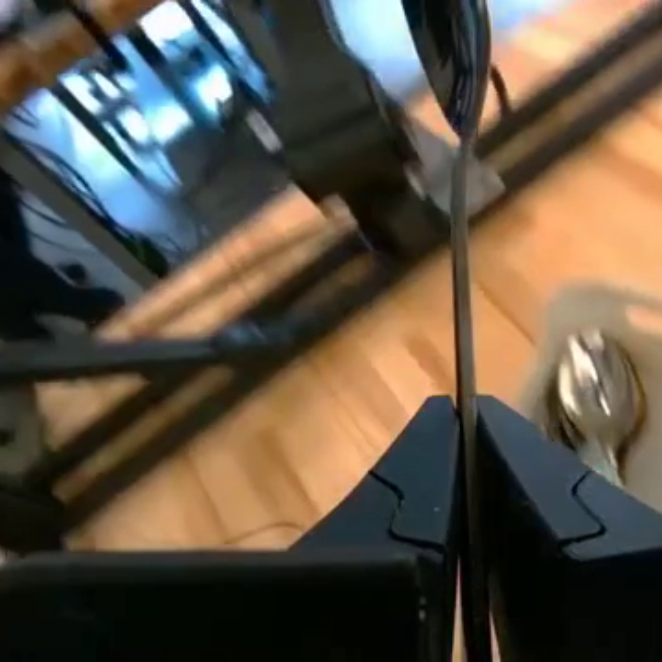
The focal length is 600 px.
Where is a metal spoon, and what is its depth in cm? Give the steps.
Position in the image: (594, 390)
Opposite edges: (548, 387), (643, 418)
Span in the image = sqrt((643 - 548)**2 + (418 - 387)**2) = 100 px
Physical span ~ 5.5 cm
Depth = focal length * physical span / span in the image = 600 * 5.5 / 100 = 33.0 cm
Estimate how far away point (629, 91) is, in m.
0.498
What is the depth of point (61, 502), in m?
0.467
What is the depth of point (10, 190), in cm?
149.8
